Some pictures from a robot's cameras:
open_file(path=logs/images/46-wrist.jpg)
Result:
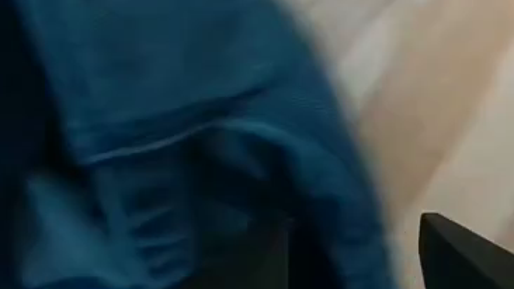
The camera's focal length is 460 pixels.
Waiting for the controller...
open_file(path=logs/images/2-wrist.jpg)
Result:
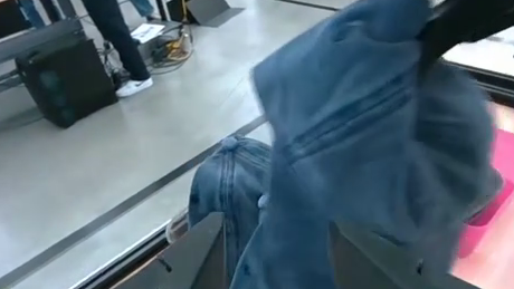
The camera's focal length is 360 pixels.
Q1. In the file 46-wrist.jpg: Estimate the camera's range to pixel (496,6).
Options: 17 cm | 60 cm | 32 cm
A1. 17 cm

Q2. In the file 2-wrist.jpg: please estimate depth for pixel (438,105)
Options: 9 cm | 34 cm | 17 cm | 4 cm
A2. 17 cm

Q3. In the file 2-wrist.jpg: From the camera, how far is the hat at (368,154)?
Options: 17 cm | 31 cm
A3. 17 cm

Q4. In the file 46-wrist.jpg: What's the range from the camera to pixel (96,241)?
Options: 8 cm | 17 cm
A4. 17 cm

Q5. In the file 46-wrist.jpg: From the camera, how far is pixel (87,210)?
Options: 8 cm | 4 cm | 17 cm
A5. 17 cm

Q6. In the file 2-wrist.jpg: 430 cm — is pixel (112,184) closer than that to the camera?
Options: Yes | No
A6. Yes

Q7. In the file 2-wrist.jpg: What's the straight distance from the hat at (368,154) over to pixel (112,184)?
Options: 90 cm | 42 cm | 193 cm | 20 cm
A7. 193 cm

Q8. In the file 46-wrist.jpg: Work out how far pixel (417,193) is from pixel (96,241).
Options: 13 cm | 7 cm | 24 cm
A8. 13 cm

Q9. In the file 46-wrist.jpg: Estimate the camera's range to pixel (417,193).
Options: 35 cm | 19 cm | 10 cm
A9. 19 cm

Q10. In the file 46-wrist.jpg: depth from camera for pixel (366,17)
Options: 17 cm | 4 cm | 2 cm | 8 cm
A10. 17 cm

